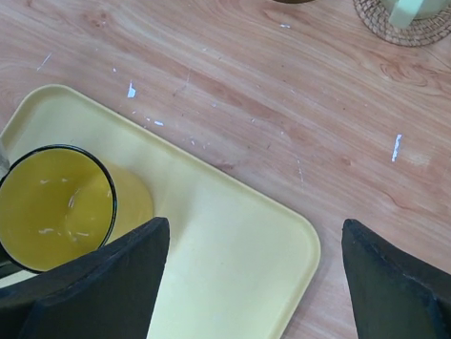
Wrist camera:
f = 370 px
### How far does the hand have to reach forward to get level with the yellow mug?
10.7 cm

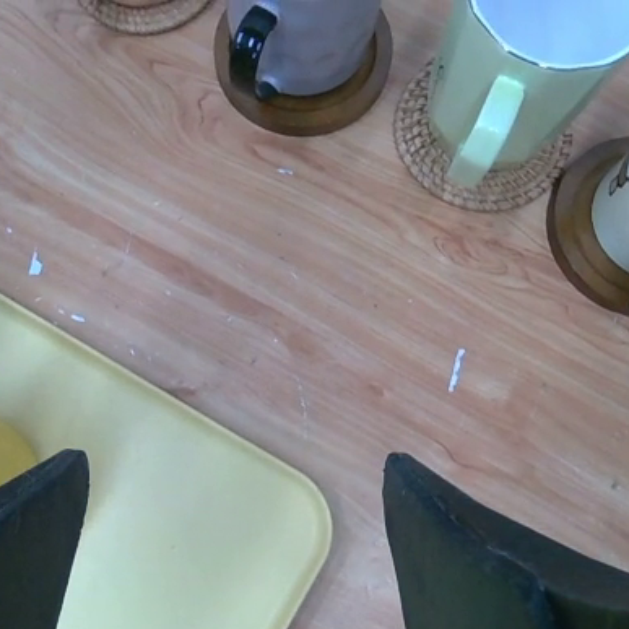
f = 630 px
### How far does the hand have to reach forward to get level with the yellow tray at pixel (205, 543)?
7.5 cm

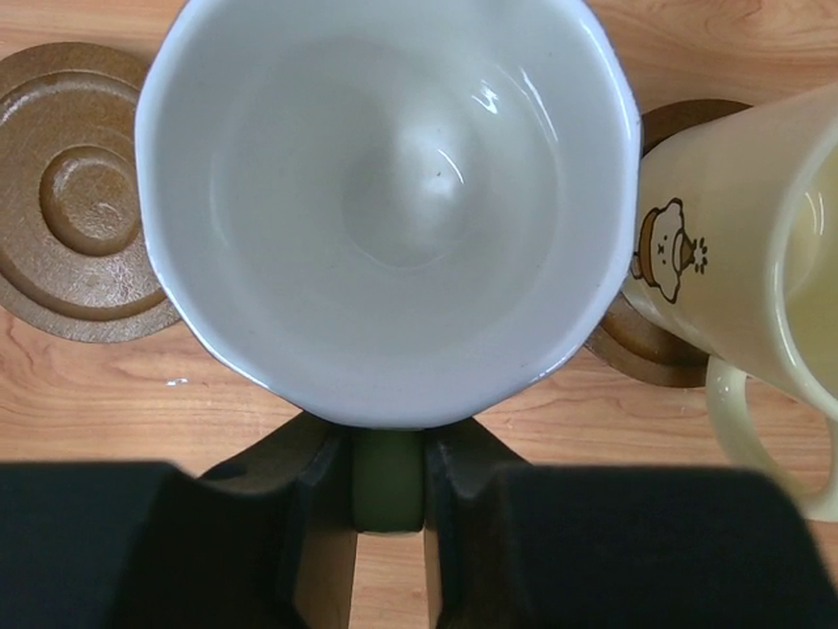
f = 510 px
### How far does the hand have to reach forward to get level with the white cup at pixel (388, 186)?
1.4 cm

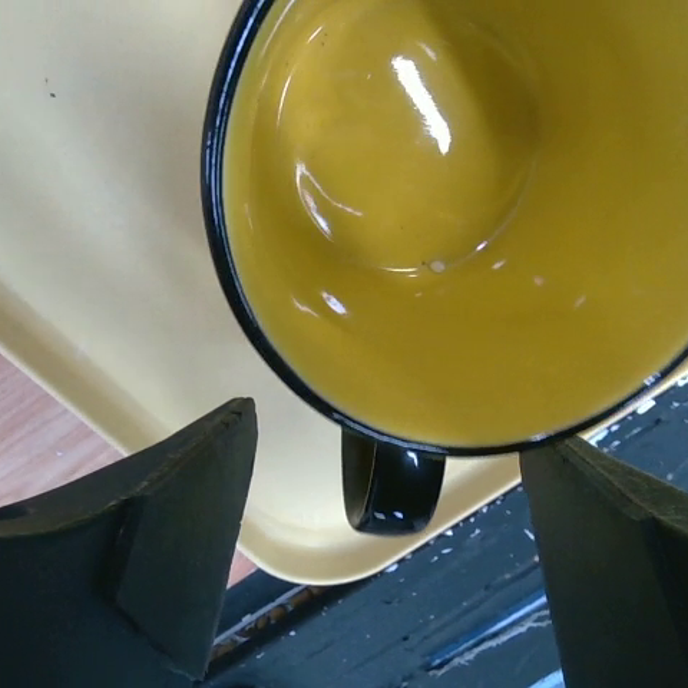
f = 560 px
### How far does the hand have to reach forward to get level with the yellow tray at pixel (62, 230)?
3.6 cm

